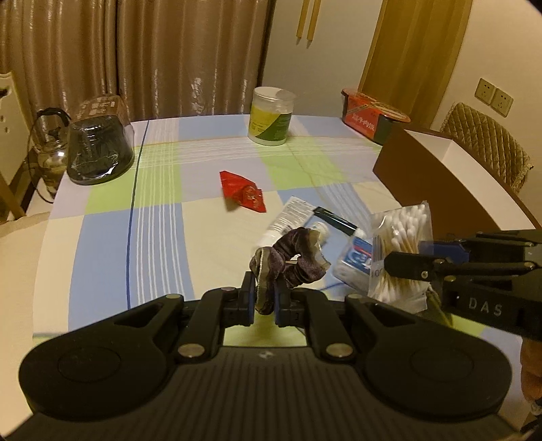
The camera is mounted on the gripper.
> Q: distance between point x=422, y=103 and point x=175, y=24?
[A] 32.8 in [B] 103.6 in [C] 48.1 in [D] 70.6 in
[C] 48.1 in
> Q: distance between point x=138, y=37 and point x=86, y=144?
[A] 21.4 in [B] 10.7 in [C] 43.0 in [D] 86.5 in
[C] 43.0 in
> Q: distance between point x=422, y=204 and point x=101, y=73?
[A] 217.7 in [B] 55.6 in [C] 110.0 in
[B] 55.6 in
